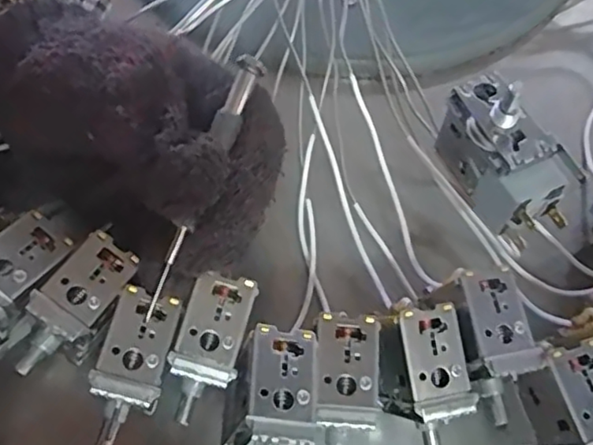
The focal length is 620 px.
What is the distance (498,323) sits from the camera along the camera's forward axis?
21.9 centimetres

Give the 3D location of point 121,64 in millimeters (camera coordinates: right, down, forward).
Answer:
(-61, -55, 213)

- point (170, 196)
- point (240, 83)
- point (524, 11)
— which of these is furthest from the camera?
point (524, 11)

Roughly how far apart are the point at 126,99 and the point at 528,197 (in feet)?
0.470

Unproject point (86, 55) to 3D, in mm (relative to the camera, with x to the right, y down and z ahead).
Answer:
(-74, -58, 215)

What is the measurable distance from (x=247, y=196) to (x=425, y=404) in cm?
9.3

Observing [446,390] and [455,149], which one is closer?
[446,390]

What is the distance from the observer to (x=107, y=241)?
0.226m

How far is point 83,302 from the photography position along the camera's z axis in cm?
21.5

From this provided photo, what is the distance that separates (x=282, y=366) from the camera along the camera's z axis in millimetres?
200

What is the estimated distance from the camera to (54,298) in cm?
21.1

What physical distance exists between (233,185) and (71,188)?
3.21 inches

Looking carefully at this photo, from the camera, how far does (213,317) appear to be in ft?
0.703

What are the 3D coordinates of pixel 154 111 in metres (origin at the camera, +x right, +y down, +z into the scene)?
(-0.048, -0.037, 0.208)

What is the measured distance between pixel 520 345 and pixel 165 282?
12.6 cm

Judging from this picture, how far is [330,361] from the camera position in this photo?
0.688 feet

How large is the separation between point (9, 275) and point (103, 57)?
0.269 feet

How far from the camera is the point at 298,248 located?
28.9 cm

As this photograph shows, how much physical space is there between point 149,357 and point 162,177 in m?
0.061

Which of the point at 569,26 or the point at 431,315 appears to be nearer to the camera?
the point at 431,315

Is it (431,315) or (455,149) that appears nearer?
(431,315)

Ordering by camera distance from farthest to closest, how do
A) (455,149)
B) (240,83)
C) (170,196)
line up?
(455,149)
(240,83)
(170,196)

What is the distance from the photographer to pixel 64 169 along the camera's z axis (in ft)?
0.804
